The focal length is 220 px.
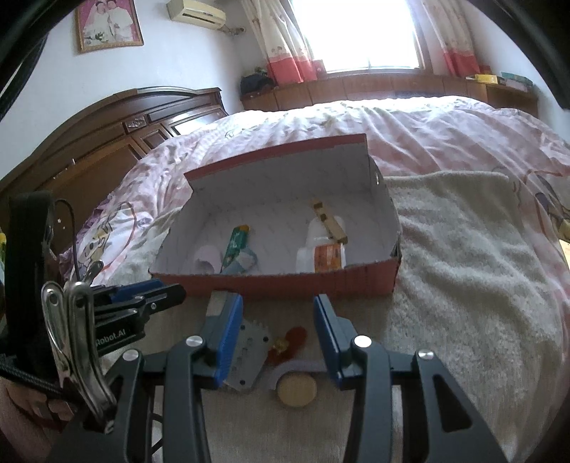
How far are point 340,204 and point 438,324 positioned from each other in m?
0.19

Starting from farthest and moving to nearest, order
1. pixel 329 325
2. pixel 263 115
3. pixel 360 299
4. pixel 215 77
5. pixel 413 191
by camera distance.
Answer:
1. pixel 215 77
2. pixel 263 115
3. pixel 413 191
4. pixel 360 299
5. pixel 329 325

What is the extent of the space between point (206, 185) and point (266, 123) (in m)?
0.49

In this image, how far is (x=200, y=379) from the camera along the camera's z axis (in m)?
0.06

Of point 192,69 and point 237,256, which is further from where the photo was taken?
point 192,69

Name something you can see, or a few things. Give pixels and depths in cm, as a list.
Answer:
- small red toy (290, 340): 17.6 cm
- grey toothed plate (249, 353): 17.3 cm
- green tube (237, 242): 27.6 cm
- round wooden disc (298, 390): 14.2 cm
- dark wooden headboard (107, 142): 81.4 cm
- towel (463, 267): 16.2 cm

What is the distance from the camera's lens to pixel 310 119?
528 millimetres

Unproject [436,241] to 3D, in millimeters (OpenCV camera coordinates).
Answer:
(177, -3, 194)

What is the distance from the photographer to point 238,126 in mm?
925

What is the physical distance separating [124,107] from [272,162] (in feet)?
4.17

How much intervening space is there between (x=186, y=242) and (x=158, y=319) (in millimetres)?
125

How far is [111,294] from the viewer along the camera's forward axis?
0.508 ft

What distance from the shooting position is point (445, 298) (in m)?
0.15

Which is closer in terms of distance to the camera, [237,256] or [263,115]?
[237,256]

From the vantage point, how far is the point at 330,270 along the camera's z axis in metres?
0.17

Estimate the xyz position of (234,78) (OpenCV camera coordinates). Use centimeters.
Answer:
(-47.8, -187.1, 191.7)

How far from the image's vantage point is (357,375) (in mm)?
63

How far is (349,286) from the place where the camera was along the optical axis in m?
0.18
